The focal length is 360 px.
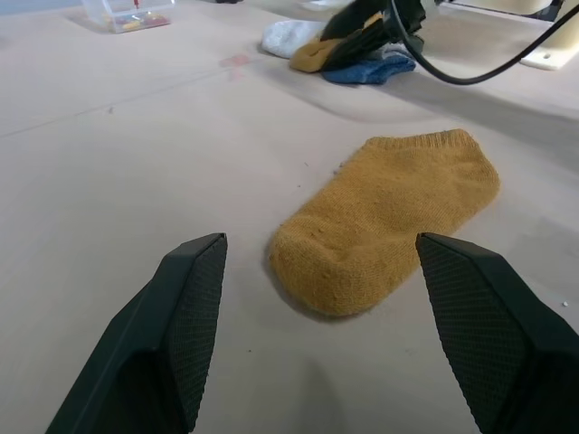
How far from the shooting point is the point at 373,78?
1.161ft

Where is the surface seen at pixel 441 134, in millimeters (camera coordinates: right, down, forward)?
(106, -60, 252)

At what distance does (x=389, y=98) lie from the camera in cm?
34.0

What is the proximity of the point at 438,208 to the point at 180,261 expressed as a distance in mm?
173

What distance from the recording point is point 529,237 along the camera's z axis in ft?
0.659

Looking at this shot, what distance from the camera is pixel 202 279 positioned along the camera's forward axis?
0.264 ft

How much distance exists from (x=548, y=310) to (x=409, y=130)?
252mm

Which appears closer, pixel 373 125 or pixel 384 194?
pixel 384 194

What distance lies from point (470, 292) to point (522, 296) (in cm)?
1.0

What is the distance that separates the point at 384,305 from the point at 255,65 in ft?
1.092

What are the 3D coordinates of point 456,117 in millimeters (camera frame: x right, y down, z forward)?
(145, -89, 311)

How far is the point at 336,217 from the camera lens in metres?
0.197

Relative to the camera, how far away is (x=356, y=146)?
27.2cm

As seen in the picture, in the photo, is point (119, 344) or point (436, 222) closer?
point (119, 344)

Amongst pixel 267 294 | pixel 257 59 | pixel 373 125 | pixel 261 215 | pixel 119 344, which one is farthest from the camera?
pixel 257 59

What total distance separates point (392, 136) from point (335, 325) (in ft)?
0.609

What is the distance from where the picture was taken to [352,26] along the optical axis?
0.346 metres

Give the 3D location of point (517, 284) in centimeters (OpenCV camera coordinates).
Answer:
(4.4, 1.3, 6.9)

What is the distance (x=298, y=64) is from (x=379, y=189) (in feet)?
0.735

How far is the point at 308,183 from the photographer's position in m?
0.233

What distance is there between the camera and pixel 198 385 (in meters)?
0.073

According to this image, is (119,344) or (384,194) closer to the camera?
(119,344)

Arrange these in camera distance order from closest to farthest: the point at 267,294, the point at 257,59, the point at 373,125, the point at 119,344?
the point at 119,344
the point at 267,294
the point at 373,125
the point at 257,59
